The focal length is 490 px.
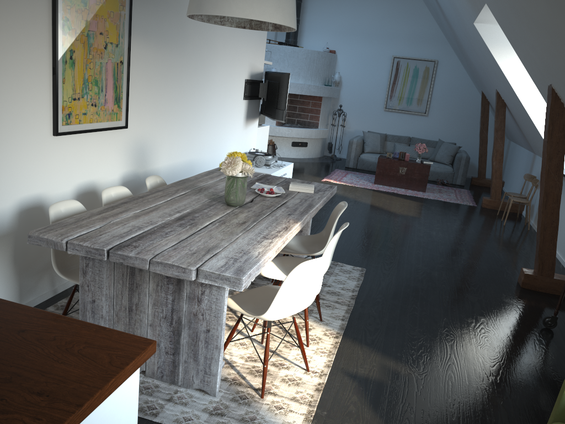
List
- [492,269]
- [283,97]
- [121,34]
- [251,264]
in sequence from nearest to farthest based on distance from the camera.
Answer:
[251,264], [121,34], [492,269], [283,97]

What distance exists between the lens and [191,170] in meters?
5.23

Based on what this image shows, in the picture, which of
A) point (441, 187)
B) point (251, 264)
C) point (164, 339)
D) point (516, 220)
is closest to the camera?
point (251, 264)

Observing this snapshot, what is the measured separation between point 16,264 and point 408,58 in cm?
954

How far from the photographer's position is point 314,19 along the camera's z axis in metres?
11.1

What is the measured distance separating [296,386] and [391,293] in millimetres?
1681

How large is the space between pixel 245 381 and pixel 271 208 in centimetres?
116

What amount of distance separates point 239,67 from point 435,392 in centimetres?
448

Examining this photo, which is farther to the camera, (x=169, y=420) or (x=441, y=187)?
(x=441, y=187)

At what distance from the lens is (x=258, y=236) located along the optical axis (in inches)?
108

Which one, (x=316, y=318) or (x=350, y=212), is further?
(x=350, y=212)

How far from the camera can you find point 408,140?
413 inches

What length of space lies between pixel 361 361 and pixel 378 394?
33 cm

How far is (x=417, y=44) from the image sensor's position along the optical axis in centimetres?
1060

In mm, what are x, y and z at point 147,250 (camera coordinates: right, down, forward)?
(-650, 187, 2349)

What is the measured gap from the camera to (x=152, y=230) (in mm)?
2638

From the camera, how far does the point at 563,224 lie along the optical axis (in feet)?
18.9

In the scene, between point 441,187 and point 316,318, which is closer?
point 316,318

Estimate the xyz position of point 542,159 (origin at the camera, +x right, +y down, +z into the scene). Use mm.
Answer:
(2370, -475, 4457)

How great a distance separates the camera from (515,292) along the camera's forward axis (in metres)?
4.52

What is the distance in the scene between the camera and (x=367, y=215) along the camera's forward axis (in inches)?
261

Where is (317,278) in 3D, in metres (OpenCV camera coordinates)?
(0.19, 0.36, 2.63)

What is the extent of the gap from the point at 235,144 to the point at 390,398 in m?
4.26
